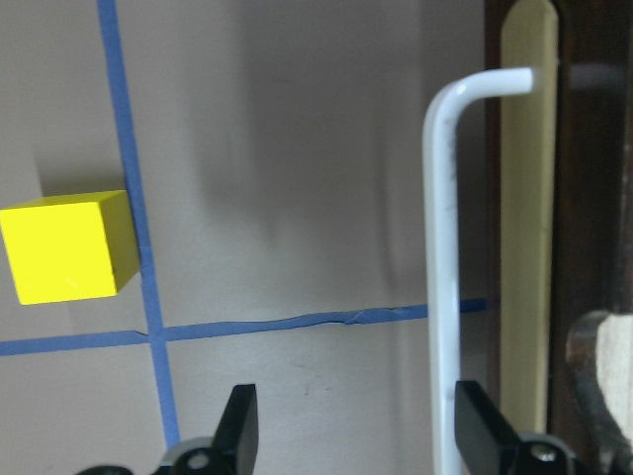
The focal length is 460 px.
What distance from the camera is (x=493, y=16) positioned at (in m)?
0.163

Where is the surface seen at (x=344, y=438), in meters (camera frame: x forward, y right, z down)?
(0.336, 0.019, 0.146)

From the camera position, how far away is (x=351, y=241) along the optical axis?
11.96 inches

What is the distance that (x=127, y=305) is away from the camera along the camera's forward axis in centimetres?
29.6

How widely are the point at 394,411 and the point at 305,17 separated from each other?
272 mm

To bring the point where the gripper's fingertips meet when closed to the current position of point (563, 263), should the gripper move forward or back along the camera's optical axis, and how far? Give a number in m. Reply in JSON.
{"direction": "back", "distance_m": 0.022}

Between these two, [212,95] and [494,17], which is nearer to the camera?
[494,17]

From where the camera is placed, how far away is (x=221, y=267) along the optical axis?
0.976 feet

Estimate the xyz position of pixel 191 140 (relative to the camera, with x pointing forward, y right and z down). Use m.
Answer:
(0.278, -0.077, -0.060)

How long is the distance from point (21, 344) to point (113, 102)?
16.6cm

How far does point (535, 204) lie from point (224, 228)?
0.642 ft

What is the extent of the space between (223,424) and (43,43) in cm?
24.5

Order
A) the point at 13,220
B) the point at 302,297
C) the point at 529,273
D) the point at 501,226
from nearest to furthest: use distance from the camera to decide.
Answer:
the point at 529,273
the point at 501,226
the point at 13,220
the point at 302,297

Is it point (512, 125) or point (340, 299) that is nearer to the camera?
point (512, 125)

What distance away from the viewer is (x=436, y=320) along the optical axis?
0.156 meters

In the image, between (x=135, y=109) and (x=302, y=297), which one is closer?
(x=135, y=109)

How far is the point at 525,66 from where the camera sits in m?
0.141

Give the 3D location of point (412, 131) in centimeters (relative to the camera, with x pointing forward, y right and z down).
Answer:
(29.2, 6.0, -6.9)

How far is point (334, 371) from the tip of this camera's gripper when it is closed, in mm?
167

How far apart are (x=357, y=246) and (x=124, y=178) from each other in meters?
0.152

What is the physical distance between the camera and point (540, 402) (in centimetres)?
14.3

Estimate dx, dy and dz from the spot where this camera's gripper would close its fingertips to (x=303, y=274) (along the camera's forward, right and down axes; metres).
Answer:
(0.145, -0.023, -0.034)

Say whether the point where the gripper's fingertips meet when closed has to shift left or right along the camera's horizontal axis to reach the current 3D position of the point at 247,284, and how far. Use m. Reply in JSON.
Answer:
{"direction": "left", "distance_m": 0.059}

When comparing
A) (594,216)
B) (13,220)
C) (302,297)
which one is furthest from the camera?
(302,297)

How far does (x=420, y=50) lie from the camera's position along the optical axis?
0.282 meters

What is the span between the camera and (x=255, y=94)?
27.6 centimetres

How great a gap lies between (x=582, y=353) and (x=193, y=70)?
0.242 meters
